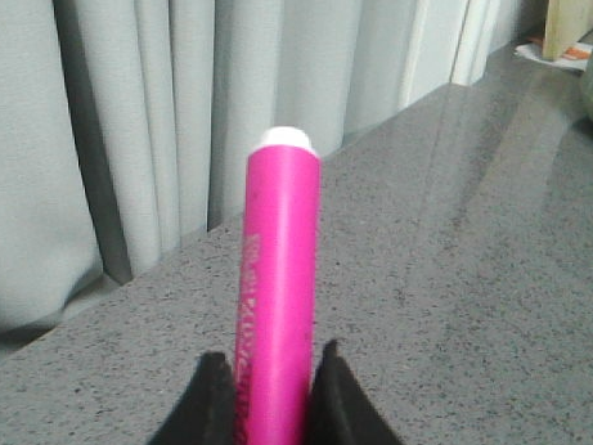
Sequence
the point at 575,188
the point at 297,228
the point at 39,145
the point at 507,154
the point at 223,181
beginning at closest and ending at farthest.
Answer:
the point at 297,228 < the point at 39,145 < the point at 223,181 < the point at 575,188 < the point at 507,154

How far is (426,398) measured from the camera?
335 millimetres

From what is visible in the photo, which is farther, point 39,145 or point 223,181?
point 223,181

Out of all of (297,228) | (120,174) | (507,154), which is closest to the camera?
(297,228)

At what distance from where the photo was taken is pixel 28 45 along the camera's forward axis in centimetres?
31.3

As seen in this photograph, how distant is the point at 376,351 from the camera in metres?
0.36

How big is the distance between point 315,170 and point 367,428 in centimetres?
5.4

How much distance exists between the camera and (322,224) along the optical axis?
0.47m

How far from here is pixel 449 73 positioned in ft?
2.43

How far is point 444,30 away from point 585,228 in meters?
0.29

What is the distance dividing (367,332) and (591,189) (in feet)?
0.93

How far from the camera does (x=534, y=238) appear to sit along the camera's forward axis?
1.555 ft

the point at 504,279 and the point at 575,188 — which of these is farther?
the point at 575,188

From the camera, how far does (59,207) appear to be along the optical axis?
0.37 m

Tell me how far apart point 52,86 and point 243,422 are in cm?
28.0

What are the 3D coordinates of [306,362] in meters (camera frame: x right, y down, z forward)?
(0.002, 0.024, 0.109)

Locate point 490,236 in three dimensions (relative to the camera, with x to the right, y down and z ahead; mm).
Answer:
(143, 10, 473)

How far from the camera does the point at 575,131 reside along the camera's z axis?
0.65 meters

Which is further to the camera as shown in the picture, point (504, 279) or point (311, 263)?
point (504, 279)

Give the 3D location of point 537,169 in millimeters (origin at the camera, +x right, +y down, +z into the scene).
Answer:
(212, -47, 572)

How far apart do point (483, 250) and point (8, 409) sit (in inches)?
12.55

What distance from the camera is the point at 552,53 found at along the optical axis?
0.83 metres

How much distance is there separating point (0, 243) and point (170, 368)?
0.386 ft
